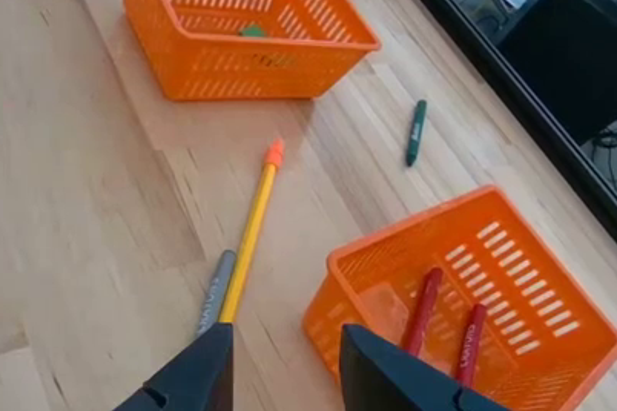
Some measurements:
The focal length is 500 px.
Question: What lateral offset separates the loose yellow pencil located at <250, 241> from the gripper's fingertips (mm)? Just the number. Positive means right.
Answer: -9

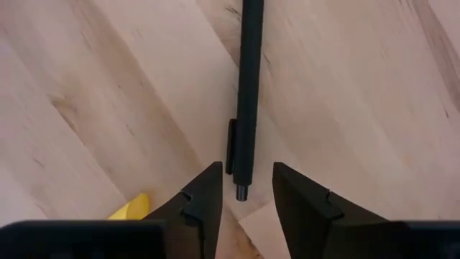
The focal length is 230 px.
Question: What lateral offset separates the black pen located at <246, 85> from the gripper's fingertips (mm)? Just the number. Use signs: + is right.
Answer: -2

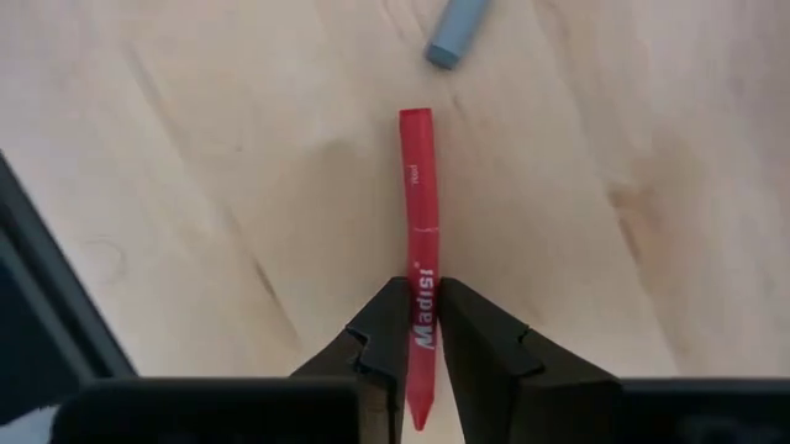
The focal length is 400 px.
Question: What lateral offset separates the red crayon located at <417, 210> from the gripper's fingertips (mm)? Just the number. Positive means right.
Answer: -5

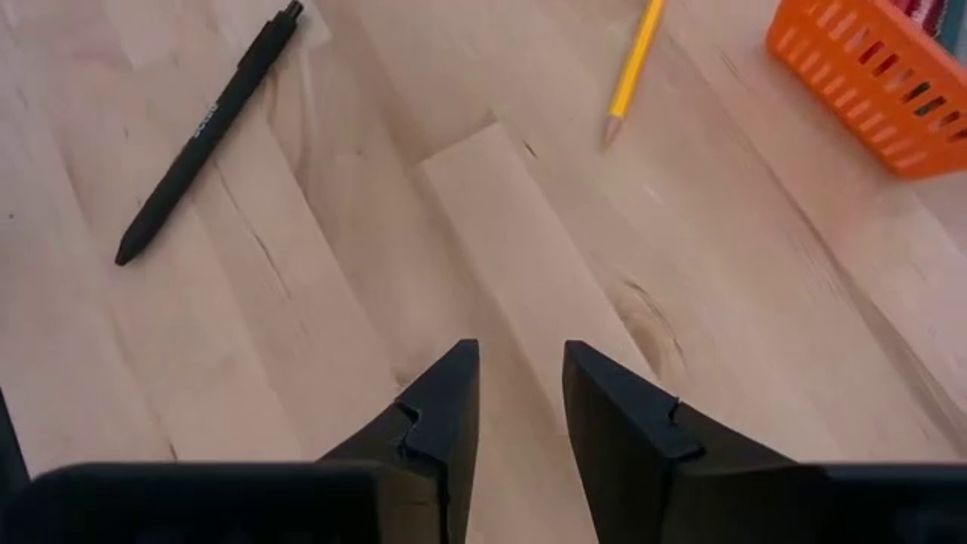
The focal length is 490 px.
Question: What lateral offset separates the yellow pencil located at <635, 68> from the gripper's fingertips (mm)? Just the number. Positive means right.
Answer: 58

